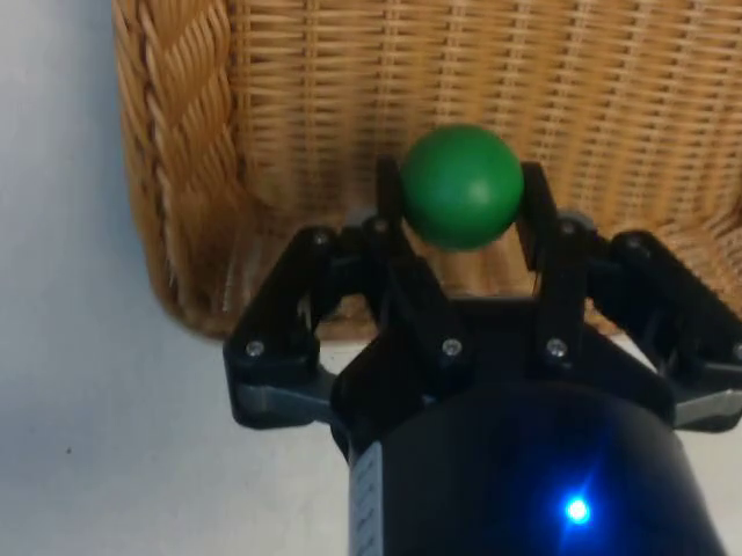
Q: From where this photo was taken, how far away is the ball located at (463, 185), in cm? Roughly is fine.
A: 20 cm.
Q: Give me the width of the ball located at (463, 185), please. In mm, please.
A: 35 mm.
